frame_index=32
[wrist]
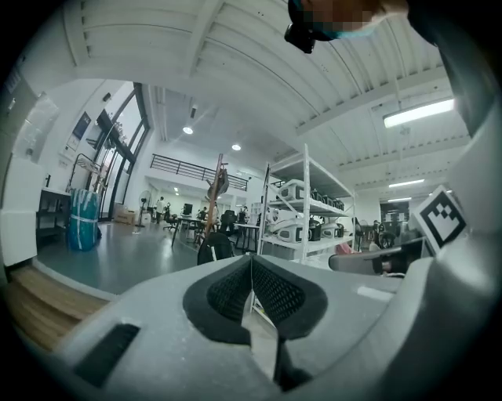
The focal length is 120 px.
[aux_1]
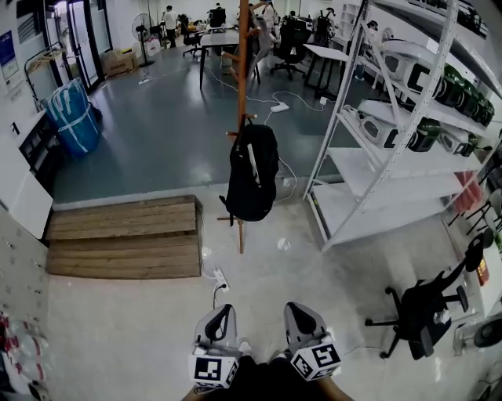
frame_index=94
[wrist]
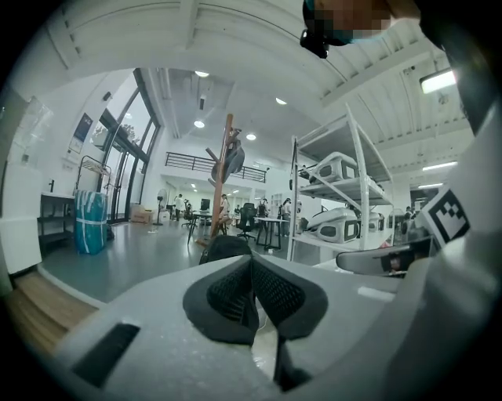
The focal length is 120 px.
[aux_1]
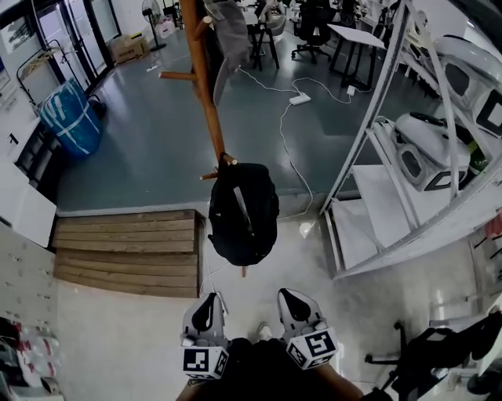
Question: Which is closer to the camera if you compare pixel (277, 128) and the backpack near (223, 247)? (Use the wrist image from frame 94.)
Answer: backpack near (223, 247)

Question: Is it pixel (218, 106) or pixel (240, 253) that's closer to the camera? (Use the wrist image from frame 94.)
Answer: pixel (240, 253)

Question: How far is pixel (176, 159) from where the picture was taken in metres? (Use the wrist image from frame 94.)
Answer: 5.23

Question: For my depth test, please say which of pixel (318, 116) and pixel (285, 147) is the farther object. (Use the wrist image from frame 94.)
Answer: pixel (285, 147)

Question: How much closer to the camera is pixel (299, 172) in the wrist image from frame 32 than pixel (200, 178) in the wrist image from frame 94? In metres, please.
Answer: 4.25

